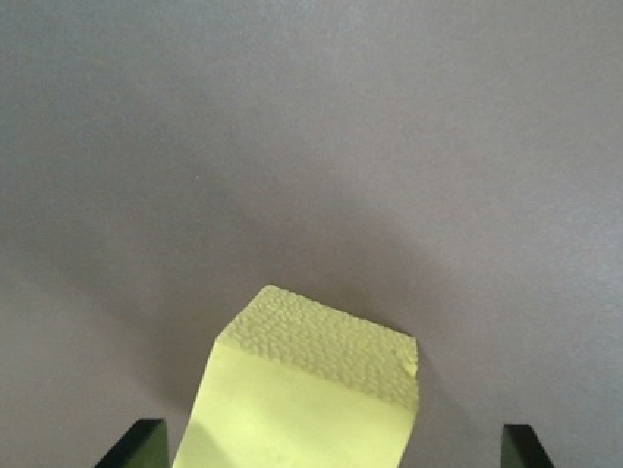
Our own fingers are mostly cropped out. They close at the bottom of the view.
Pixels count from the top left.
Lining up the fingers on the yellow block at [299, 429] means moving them 0.4 inches to the left and 0.4 inches up.
